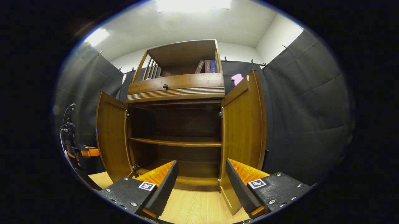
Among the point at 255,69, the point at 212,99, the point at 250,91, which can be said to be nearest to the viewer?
the point at 250,91

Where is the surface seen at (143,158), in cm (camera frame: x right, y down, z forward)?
(-44.2, 38.8, 61.2)

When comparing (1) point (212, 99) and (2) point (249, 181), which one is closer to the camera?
(2) point (249, 181)

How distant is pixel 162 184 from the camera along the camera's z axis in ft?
0.248

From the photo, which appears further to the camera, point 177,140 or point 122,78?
point 122,78

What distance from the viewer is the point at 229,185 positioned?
29.4 centimetres

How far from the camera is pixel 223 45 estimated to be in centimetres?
178.2

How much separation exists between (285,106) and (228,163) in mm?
1081

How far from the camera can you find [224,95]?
45.0 centimetres

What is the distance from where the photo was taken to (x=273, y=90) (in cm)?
95.4

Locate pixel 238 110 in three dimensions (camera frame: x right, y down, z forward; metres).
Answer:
(0.109, -0.012, 0.266)

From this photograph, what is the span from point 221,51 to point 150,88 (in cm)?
202.6

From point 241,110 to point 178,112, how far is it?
27.68 inches

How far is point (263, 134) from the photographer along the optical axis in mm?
151

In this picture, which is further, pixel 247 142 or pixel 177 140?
pixel 177 140

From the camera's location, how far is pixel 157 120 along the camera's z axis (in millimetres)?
877

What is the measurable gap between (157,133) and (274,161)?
1.296m

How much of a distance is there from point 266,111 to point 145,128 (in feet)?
4.063

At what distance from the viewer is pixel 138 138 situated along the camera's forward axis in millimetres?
552

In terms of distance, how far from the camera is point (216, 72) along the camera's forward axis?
70.9cm

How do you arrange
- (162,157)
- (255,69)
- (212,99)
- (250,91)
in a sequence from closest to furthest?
(250,91) → (212,99) → (162,157) → (255,69)

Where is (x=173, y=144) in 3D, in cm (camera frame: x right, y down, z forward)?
(-13.7, 17.1, 46.6)

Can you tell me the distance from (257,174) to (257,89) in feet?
0.529
